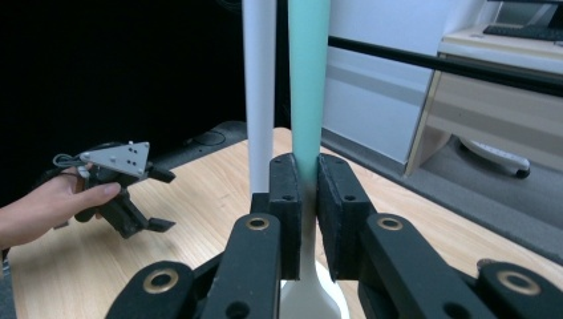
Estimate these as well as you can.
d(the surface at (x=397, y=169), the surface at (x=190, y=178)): 54.7in
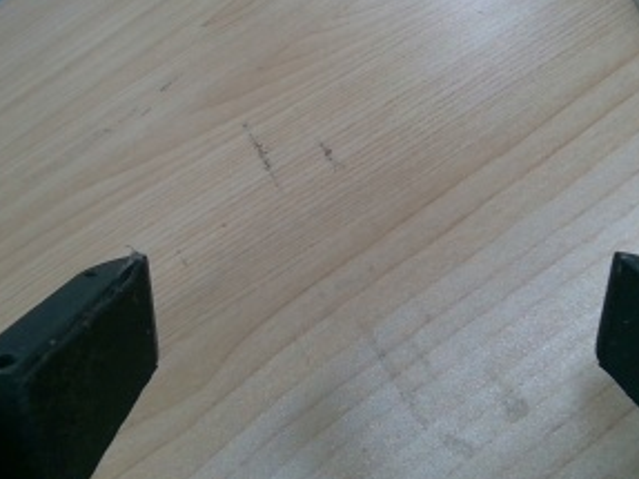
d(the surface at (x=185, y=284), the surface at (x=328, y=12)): 5.3in
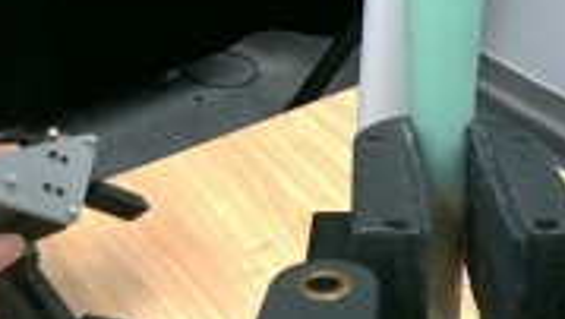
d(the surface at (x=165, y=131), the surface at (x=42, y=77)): 12.2in
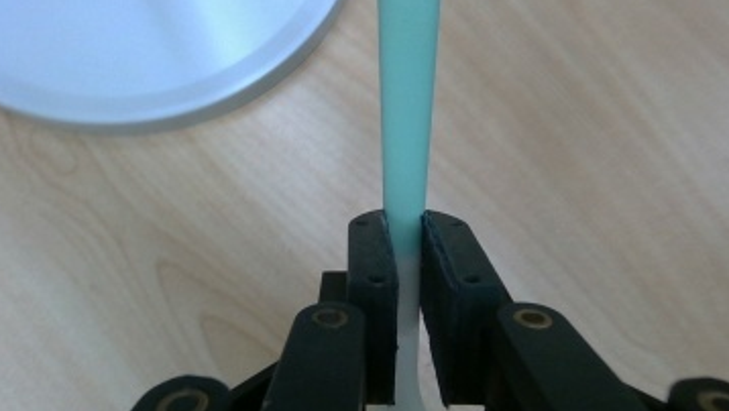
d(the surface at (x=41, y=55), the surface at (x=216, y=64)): 2.7in
